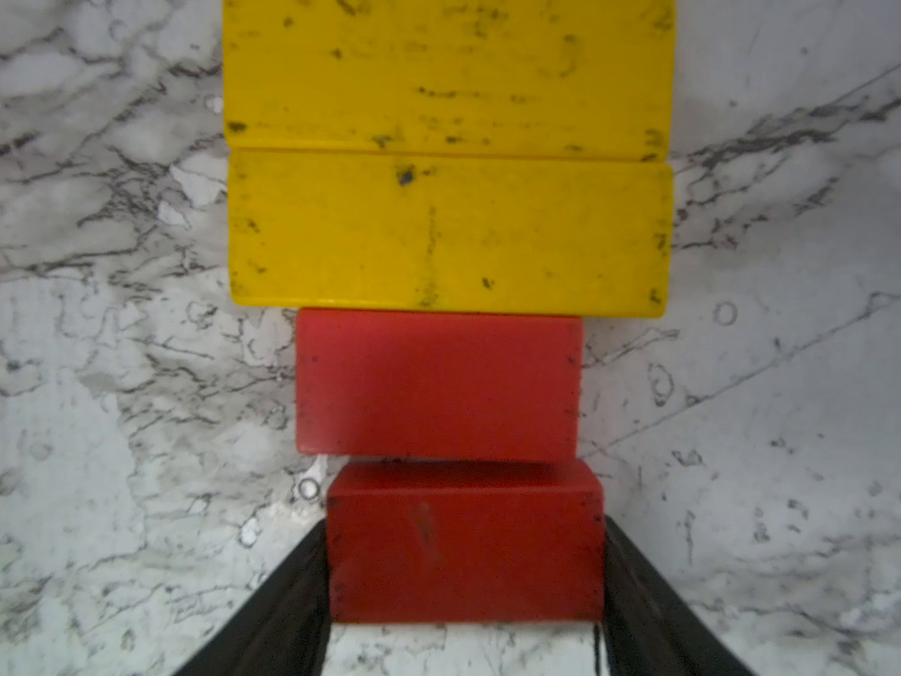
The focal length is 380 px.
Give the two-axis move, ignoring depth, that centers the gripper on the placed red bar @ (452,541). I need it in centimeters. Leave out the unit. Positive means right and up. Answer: [-0.4, 1.7]
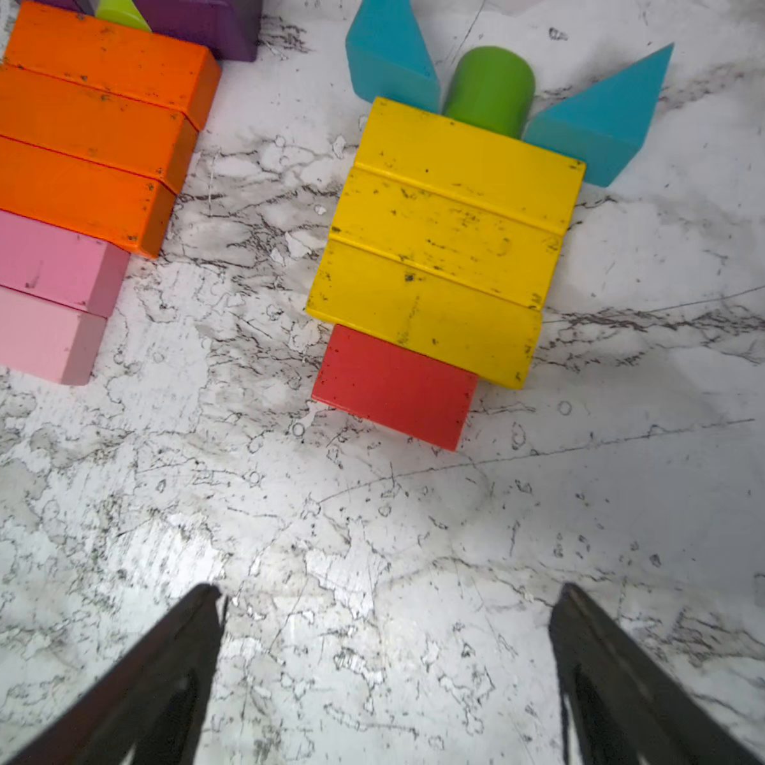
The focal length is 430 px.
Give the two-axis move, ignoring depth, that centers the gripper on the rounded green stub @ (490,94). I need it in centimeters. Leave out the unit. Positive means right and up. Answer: [4.0, 10.5]
